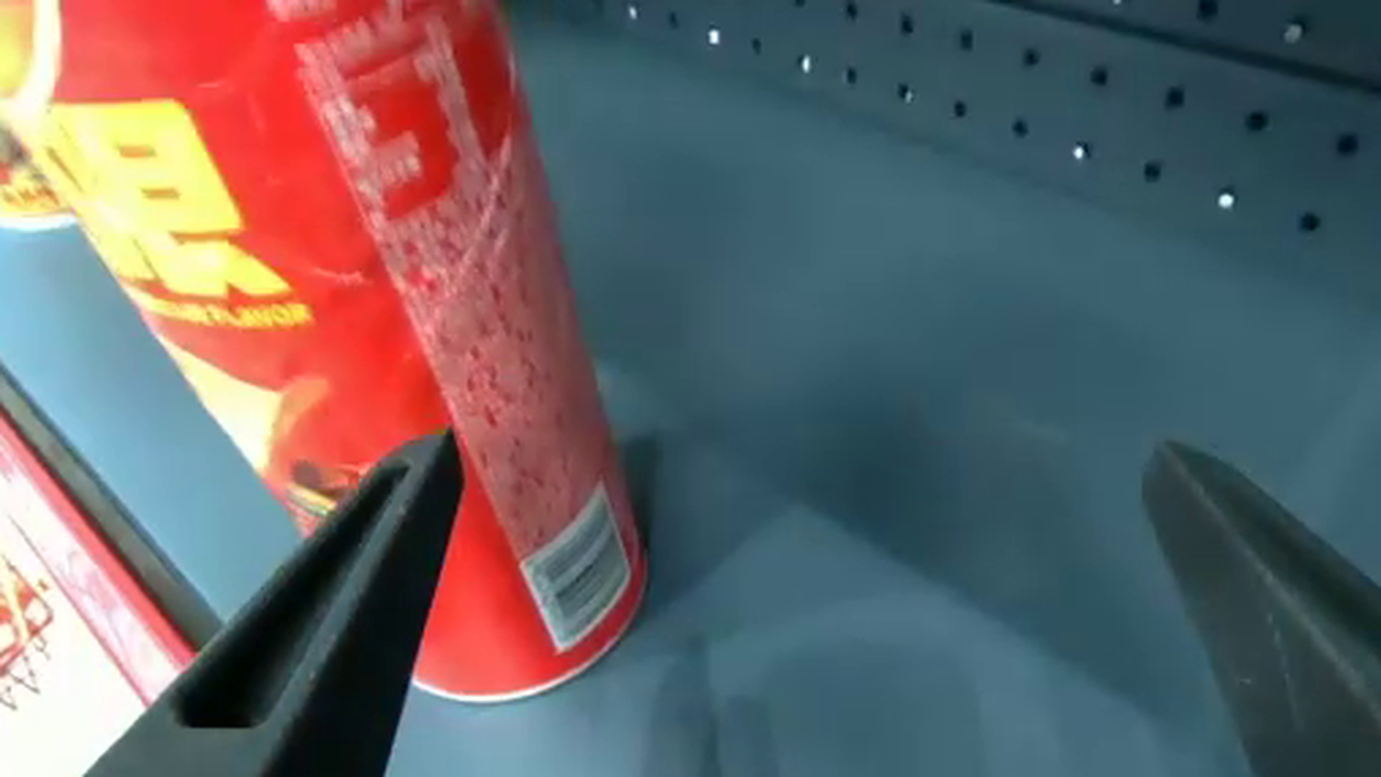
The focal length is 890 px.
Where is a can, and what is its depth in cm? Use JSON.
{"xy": [281, 139], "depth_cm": 10.0}
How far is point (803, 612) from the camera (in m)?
0.212
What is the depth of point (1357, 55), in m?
0.231
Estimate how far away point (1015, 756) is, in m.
0.187
